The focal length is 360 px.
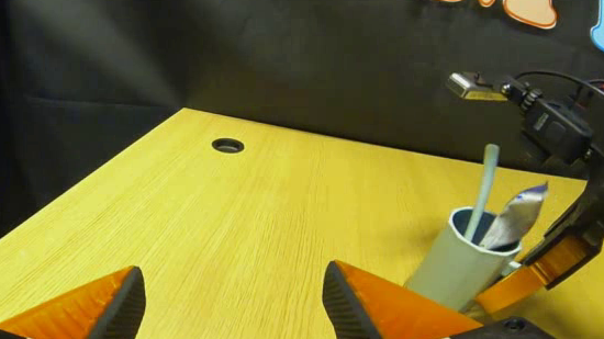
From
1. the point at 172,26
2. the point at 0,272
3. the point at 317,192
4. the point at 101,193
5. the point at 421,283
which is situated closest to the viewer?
the point at 0,272

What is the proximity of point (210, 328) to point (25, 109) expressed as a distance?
0.621m

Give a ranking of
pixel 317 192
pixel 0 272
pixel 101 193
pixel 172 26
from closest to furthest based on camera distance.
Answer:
pixel 0 272
pixel 101 193
pixel 317 192
pixel 172 26

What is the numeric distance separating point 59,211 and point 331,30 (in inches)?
20.25

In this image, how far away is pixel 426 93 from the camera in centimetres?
62.7

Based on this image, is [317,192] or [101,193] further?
[317,192]

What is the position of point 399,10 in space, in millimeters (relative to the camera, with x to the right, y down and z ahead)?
(180, -301, 535)

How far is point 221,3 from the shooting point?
0.525 metres

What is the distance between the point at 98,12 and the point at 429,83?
2.091 feet

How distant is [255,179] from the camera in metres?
0.471

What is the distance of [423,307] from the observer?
0.379 ft

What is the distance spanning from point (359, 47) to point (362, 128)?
0.583ft

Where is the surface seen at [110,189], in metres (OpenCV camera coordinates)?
(-0.221, 0.033, 0.368)

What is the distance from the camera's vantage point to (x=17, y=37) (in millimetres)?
449

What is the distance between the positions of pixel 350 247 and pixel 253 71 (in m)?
0.399

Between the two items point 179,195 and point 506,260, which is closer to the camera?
point 506,260

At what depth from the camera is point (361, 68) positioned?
0.599m

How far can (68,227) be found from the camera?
0.951ft

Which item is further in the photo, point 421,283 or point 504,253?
point 421,283

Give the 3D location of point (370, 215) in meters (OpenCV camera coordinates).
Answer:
(0.088, 0.067, 0.437)

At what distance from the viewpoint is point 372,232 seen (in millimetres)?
405

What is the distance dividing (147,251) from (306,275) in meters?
0.150

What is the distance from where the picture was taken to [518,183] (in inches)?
23.97
